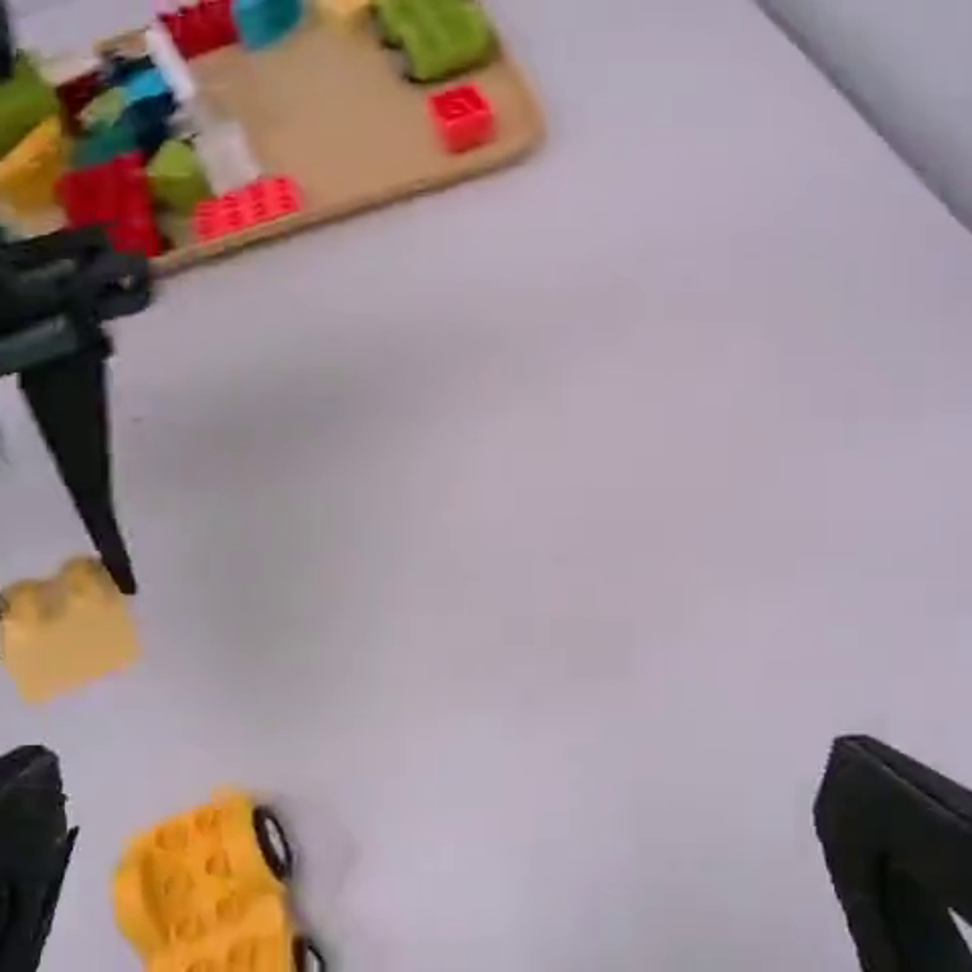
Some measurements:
what is distance of the yellow block near 69,630 to the camera
No need to be exact.
about 8 inches

Which side would I find the yellow block near 69,630 on relative to my fingers, left or right?
left

